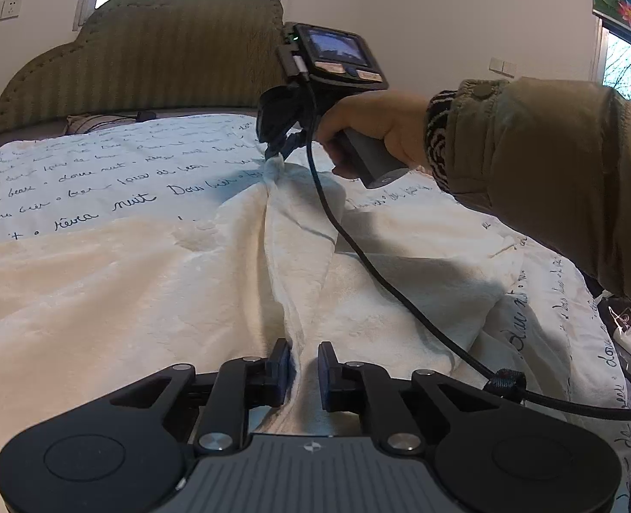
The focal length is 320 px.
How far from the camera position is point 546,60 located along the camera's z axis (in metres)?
1.385

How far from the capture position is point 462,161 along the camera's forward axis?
19.9 centimetres

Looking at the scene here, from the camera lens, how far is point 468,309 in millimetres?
210

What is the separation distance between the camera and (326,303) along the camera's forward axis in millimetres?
187

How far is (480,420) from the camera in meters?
0.061

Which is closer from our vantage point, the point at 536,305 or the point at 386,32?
the point at 536,305

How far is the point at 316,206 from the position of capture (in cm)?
27.8

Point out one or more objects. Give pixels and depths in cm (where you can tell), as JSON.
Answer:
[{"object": "olive sleeve", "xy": [552, 166]}, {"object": "bedspread", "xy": [77, 191], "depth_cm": 26.5}, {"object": "headboard", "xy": [164, 57], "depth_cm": 117.6}, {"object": "pants", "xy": [228, 286], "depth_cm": 16.7}]

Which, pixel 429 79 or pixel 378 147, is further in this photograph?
pixel 429 79

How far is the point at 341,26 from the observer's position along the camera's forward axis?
2.029 meters

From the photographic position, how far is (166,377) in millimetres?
86

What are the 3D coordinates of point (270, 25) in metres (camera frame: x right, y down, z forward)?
(-0.264, -1.400, 1.539)

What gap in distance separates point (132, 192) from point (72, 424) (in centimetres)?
28.5

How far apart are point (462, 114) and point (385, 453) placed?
210 mm

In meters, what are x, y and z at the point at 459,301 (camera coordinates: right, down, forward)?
(0.106, 0.032, 0.217)

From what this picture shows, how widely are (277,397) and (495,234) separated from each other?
399 millimetres

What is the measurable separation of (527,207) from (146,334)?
0.752 ft

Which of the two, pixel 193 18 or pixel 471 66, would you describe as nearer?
pixel 193 18
